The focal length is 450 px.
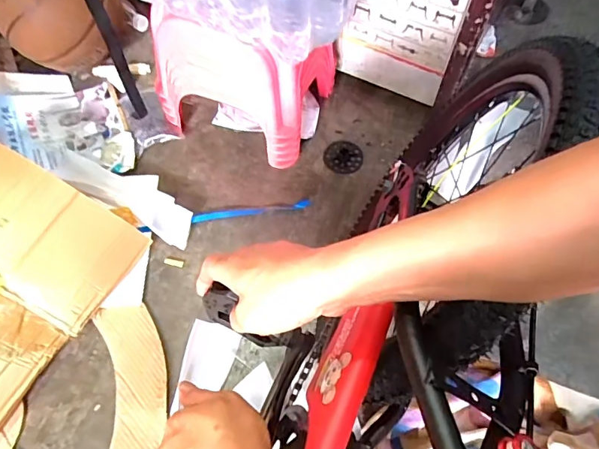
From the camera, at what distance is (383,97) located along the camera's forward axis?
95.3 centimetres

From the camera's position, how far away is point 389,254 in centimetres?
29.3

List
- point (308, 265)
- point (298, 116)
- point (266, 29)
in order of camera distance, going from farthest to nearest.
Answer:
point (298, 116) > point (266, 29) > point (308, 265)

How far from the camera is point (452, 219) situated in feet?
0.926

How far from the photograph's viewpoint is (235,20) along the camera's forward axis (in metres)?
0.624

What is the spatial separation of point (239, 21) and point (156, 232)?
1.227 feet

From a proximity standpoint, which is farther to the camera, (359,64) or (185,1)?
(359,64)

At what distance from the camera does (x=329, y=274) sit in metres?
0.306

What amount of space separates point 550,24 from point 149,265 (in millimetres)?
1045

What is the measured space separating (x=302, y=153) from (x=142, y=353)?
1.523 ft

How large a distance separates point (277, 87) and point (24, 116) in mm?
533

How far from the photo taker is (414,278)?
0.294 metres

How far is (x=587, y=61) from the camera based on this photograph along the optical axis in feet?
1.226

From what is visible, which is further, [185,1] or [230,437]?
[185,1]

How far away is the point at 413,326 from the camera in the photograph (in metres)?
0.316

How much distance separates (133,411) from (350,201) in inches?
19.70

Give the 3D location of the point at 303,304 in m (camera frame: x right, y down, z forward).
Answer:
(0.003, 0.056, 0.316)

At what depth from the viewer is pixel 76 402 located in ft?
2.219

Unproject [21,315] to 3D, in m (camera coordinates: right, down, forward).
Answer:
(-0.413, 0.135, 0.675)

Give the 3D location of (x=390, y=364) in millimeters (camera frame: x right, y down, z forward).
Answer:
(78, 119, 381)

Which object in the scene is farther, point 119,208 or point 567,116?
point 119,208

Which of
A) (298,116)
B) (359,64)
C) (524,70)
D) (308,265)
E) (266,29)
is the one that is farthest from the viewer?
(359,64)

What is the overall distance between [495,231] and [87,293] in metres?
0.650
